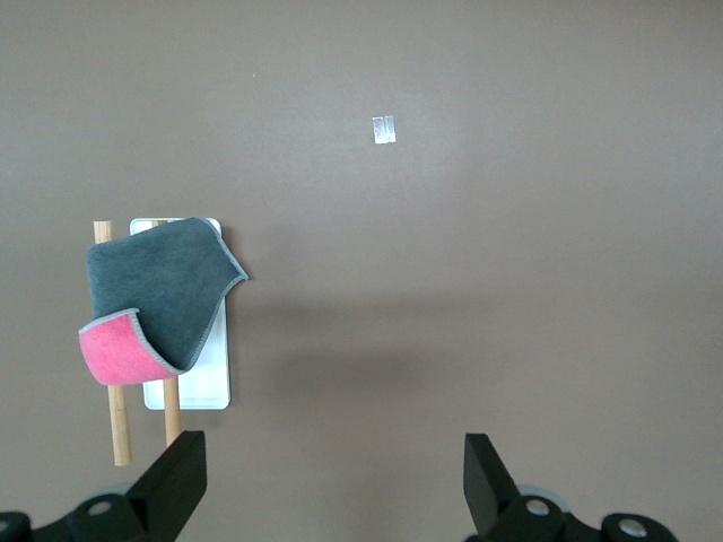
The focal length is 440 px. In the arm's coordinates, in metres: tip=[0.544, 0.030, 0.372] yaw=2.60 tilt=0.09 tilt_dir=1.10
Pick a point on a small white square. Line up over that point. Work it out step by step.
Small white square: pixel (385, 134)
Going straight down, the gripper lands at: (354, 272)
Error right in the image ≈ 0.040 m
Error up in the image ≈ 0.163 m
Image right, in the arm's axes = (cos(yaw), sin(yaw)) = (cos(2.60), sin(2.60)) = (-0.857, 0.516)
Image up, in the arm's axes = (-sin(yaw), cos(yaw)) = (-0.516, -0.857)
Move = error right × image right + error up × image up = 0.040 × (-0.857, 0.516) + 0.163 × (-0.516, -0.857) = (-0.118, -0.119) m
Goal = tip + move = (0.544, 0.030) + (-0.118, -0.119) = (0.426, -0.089) m
Distance to move = √((-0.118)² + (-0.119)²) = 0.168 m
Lined up to begin with (within 0.02 m)? 0.168 ≥ 0.02, so no
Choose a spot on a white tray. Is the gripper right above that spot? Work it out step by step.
White tray: pixel (205, 388)
Going straight down, the gripper lands at: (354, 272)
Error right in the image ≈ -0.192 m
Error up in the image ≈ -0.142 m
Image right, in the arm's axes = (cos(yaw), sin(yaw)) = (cos(2.60), sin(2.60)) = (-0.857, 0.516)
Image up, in the arm's axes = (-sin(yaw), cos(yaw)) = (-0.516, -0.857)
Move = error right × image right + error up × image up = -0.192 × (-0.857, 0.516) + (-0.142) × (-0.516, -0.857) = (0.238, 0.023) m
Goal = tip + move = (0.544, 0.030) + (0.238, 0.023) = (0.782, 0.053) m
Distance to move = √(0.238² + 0.023²) = 0.239 m
Lined up (within 0.02 m)? 0.239 ≥ 0.02, so no
